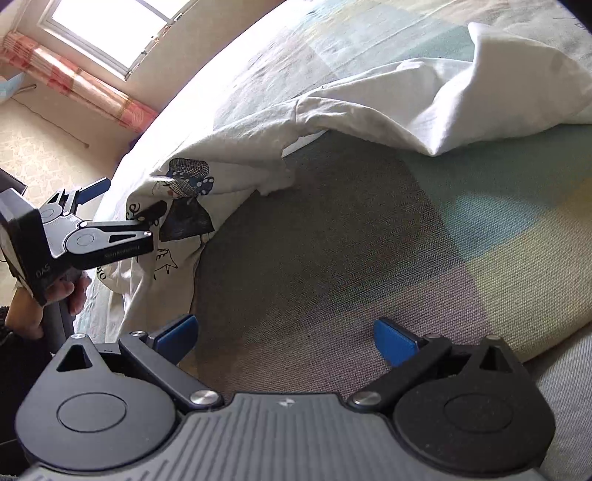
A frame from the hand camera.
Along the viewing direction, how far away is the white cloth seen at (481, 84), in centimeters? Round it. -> 11 cm
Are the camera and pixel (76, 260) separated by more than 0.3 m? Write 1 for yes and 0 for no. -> 0
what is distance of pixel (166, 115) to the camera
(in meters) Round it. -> 1.07 m
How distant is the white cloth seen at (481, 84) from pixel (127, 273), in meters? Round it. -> 0.50 m
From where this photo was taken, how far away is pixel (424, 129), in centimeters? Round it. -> 16 cm
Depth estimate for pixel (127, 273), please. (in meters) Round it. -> 0.40 m
